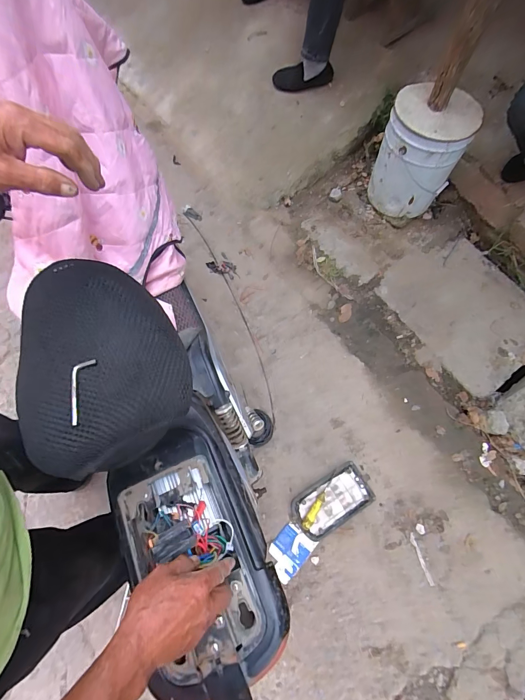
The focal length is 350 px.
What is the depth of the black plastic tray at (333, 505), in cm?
111.5
